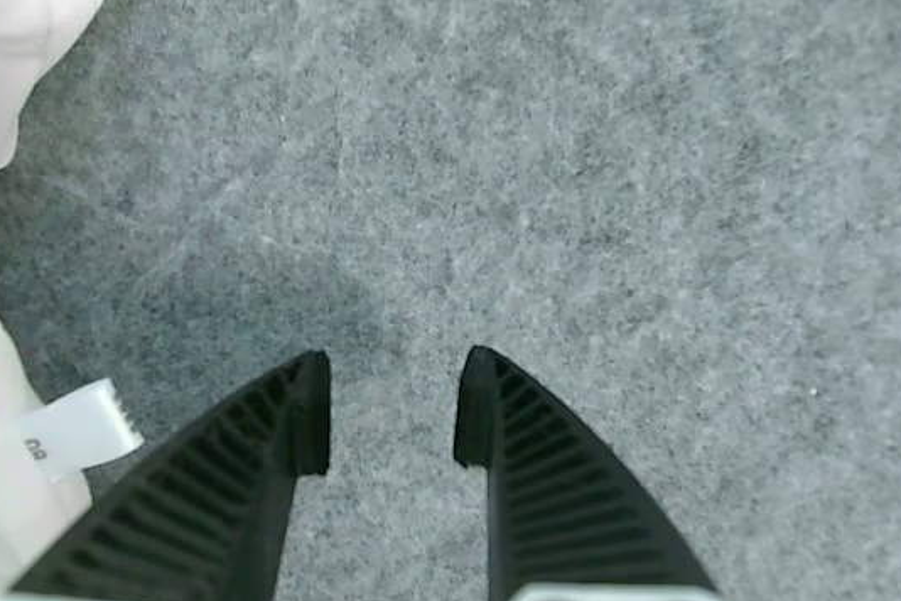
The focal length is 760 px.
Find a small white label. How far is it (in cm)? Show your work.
Position in the image: (73, 431)
Edges: (33, 454), (121, 412)
Size in pixels = √((121 − 33)² + (454 − 412)²) = 98 px
True size ≈ 1.7 cm
Distance = focal length × true size ÷ size in pixels = 760 × 1.7 ÷ 98 = 13.2 cm
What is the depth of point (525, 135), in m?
0.152
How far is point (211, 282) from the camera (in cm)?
16.6
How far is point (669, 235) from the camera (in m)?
0.150
